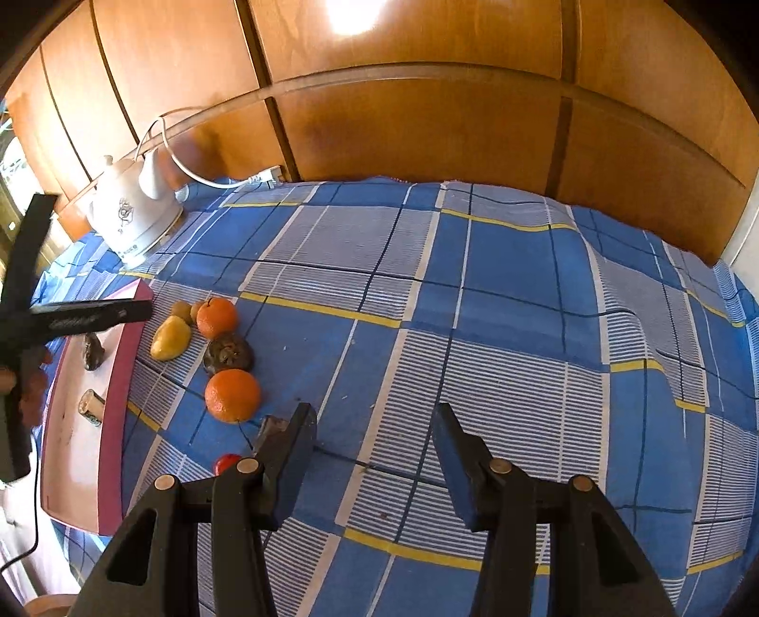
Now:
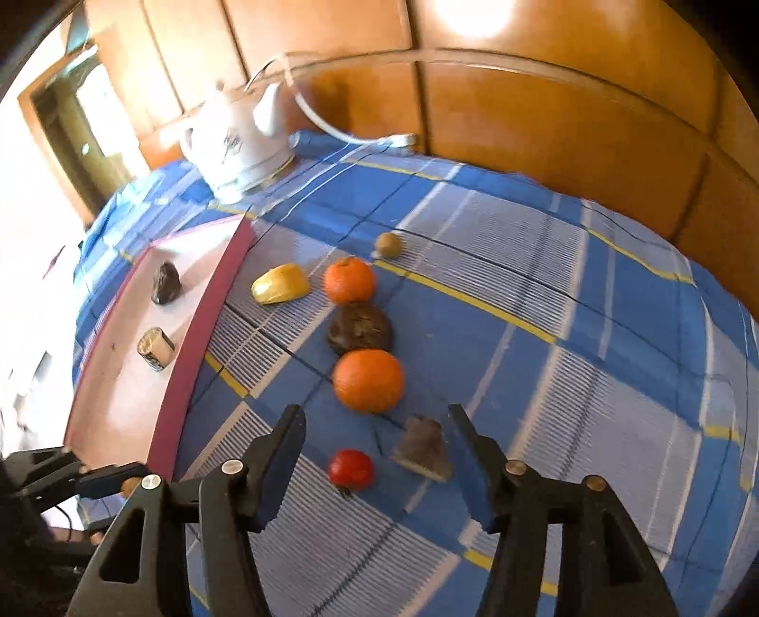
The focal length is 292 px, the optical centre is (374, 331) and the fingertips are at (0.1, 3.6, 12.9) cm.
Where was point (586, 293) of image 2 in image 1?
[435, 271]
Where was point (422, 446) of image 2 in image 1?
[269, 440]
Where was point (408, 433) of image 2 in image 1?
[260, 432]
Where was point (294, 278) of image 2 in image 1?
[176, 327]
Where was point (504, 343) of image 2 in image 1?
[350, 339]
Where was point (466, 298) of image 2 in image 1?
[315, 307]
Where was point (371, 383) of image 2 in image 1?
[228, 397]
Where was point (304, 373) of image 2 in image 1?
[195, 401]
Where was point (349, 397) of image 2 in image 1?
[216, 412]
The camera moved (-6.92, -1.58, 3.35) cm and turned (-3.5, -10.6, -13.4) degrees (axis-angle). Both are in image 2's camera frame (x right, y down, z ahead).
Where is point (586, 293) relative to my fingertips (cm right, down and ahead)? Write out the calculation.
In image 1: (435, 271)
Lens distortion: too large to triangulate
Estimated depth ~ 20.0 cm
Right of the camera ~ 18.1 cm
Down from the camera ~ -3.3 cm
From the fingertips = (right, down, depth) - fingertips = (18.1, -3.3, 20.0) - (0.1, 3.6, 12.9) = (18.0, -6.9, 7.1) cm
Between the fingers? no
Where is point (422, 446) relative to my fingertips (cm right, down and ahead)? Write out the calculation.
In image 1: (269, 440)
Lens distortion: too large to triangulate
Estimated depth ~ 13.6 cm
Right of the camera ~ 2.4 cm
Down from the camera ~ 5.7 cm
From the fingertips = (right, down, depth) - fingertips = (2.4, 5.7, 13.6) - (0.1, 3.6, 12.9) = (2.3, 2.1, 0.7) cm
Between the fingers? no
